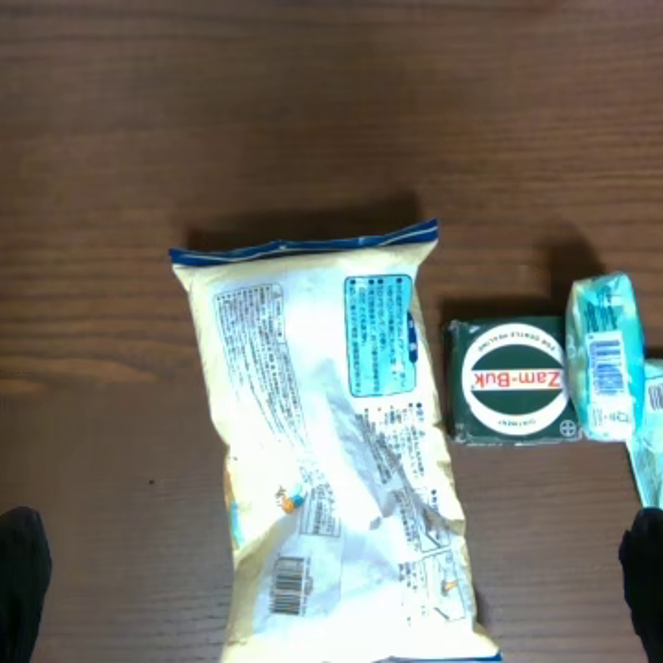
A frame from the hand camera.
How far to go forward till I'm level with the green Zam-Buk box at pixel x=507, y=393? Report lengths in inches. About 7.2in.
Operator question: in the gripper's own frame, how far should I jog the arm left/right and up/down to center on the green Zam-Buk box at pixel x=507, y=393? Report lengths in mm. Move the gripper 88mm to the right and 85mm down.
